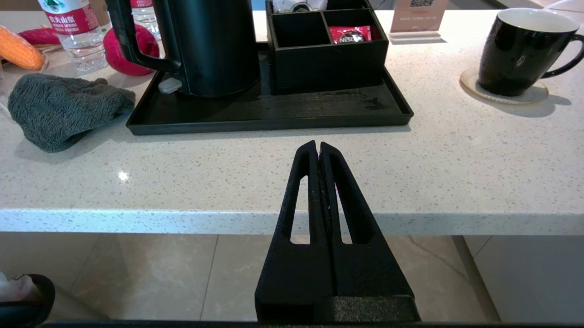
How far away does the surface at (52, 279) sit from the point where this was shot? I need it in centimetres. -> 115.0 cm
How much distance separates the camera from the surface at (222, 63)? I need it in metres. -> 0.394 m
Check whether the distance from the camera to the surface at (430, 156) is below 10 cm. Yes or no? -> no
